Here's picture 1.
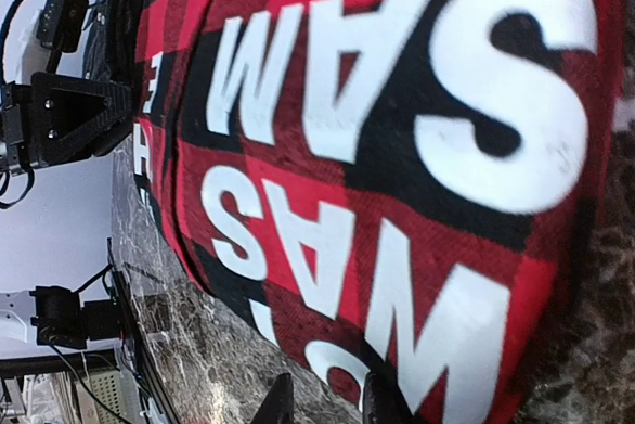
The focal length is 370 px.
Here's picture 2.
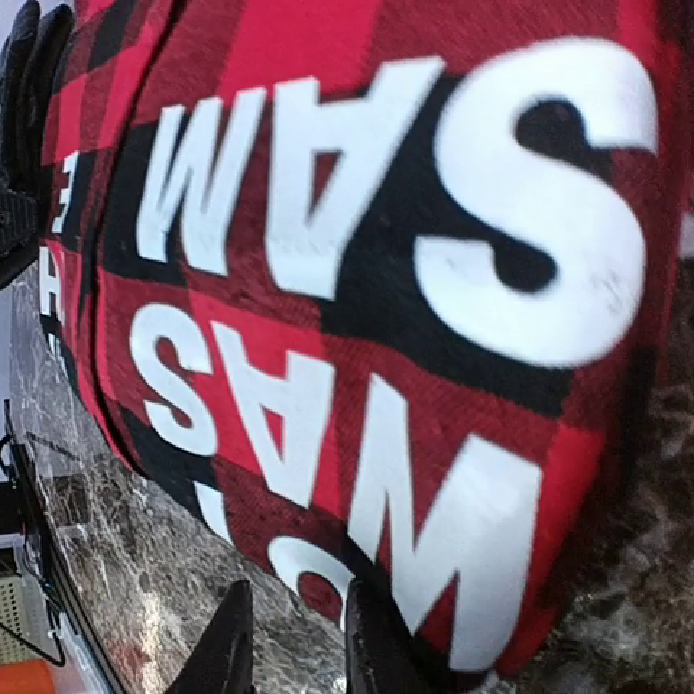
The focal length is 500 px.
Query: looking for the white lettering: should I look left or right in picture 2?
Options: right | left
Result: right
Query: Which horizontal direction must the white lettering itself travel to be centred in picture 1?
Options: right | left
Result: left
